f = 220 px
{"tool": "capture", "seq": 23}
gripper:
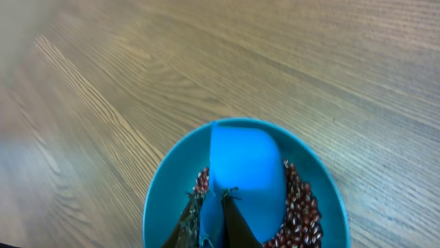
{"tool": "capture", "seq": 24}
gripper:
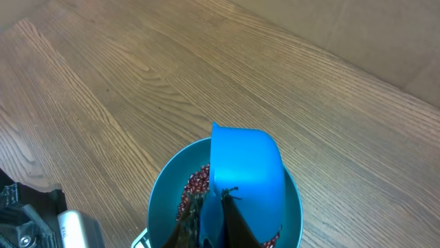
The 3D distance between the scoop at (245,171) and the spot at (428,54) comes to 14.4 in.
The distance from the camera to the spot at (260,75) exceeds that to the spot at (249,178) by 12.6 in.
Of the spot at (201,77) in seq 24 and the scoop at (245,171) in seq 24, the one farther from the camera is the spot at (201,77) in seq 24.
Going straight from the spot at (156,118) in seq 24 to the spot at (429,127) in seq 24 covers 17.7 in.
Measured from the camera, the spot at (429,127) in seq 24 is 13.3 in away.
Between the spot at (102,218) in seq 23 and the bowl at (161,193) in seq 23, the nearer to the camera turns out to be the bowl at (161,193) in seq 23.
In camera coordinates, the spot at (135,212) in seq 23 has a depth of 13.1 in.
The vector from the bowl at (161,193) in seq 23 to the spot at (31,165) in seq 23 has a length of 16.8 in.
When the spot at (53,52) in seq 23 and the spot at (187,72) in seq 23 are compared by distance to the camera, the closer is the spot at (187,72) in seq 23.
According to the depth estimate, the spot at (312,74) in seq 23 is 11.4 in from the camera.
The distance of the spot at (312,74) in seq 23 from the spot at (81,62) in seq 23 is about 20.2 in.
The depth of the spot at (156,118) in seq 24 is 16.7 in.
